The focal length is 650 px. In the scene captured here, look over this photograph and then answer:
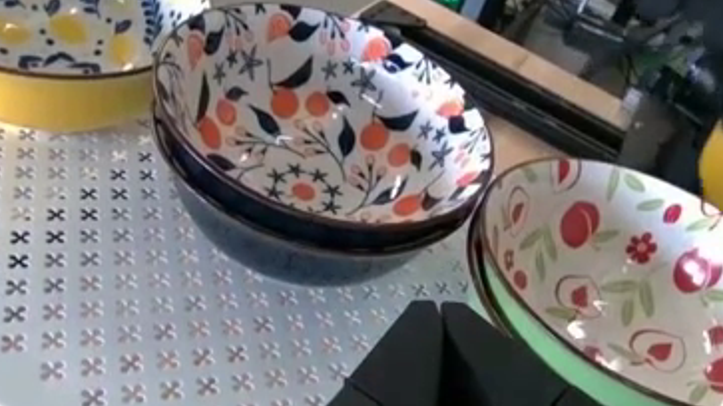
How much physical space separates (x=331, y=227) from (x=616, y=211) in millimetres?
134

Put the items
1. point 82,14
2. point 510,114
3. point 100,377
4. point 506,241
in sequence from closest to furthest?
point 100,377 → point 506,241 → point 82,14 → point 510,114

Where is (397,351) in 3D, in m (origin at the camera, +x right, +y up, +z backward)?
(0.005, -0.019, -0.083)

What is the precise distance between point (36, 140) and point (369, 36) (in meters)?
0.144

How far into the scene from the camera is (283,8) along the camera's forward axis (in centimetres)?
26.2

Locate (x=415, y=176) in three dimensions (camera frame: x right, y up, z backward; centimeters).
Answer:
(2.2, 1.1, -25.9)

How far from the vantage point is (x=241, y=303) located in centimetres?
24.0

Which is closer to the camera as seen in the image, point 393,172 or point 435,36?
point 393,172

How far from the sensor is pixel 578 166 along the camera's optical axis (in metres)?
0.253

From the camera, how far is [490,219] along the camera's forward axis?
23.4cm

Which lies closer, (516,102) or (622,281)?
(622,281)

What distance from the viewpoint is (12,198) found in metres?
0.247

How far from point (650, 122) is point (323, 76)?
54.6 centimetres

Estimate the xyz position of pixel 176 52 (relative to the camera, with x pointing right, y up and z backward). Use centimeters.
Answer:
(-6.4, 5.2, -22.8)

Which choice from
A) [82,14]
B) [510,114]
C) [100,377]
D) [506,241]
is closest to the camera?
[100,377]

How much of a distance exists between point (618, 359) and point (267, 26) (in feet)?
0.632

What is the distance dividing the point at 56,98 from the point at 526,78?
0.606 meters

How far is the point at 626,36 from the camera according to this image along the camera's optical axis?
2748 millimetres

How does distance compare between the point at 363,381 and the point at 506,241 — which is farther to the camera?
the point at 506,241

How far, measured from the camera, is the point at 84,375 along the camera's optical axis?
20.3 centimetres

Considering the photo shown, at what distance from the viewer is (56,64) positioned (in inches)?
11.61

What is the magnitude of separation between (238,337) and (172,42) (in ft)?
0.342

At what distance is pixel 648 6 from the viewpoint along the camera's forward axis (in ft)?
1.581
